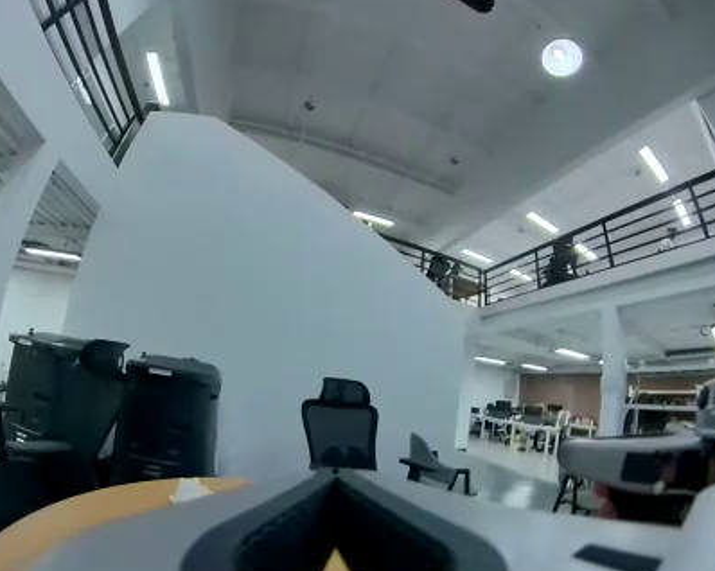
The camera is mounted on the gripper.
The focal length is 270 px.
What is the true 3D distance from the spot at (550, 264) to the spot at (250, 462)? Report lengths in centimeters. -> 499.2 centimeters.
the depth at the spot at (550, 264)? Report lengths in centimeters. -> 408.1 centimeters.
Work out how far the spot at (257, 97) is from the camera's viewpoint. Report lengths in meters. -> 4.675 meters.
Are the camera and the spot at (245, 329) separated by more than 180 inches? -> No.
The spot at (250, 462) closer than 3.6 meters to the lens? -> Yes.
